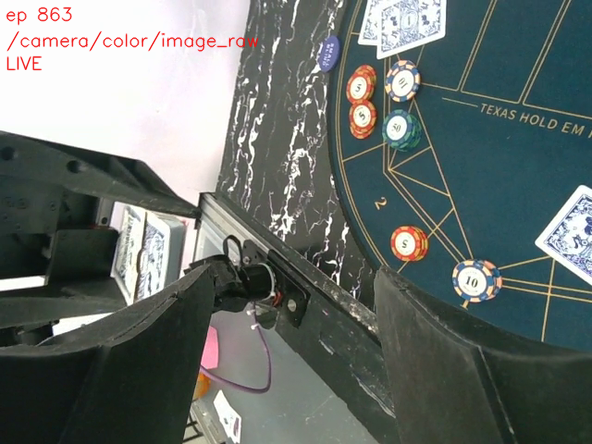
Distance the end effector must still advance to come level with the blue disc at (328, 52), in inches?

approximately 16.9 inches

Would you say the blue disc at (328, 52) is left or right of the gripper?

right

